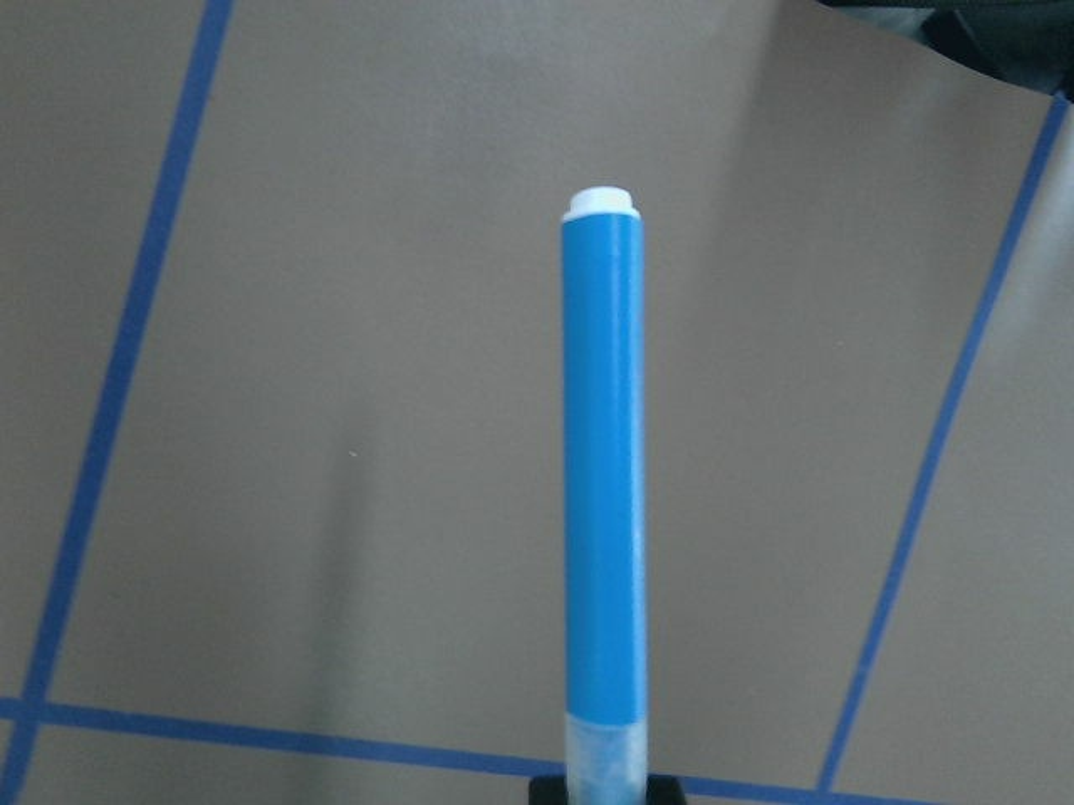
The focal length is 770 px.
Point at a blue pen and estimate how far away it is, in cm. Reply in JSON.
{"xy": [601, 222], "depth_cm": 12.7}
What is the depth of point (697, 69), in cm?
35.9
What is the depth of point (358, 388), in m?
0.341
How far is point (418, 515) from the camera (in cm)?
35.5
